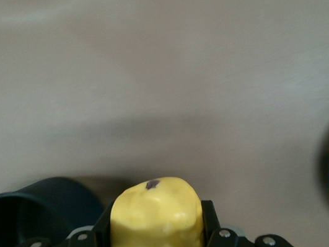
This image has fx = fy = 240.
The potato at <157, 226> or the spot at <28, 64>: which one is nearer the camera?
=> potato at <157, 226>
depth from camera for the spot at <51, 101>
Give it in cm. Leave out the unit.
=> 36.4
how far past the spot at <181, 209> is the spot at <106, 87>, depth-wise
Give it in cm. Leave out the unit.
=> 21.8
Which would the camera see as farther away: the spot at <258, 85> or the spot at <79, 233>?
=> spot at <258, 85>
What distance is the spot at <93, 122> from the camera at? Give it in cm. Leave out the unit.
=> 35.3
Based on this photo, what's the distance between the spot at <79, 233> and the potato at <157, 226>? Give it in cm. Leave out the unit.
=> 3.8
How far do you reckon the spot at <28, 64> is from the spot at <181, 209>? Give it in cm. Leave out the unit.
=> 34.8
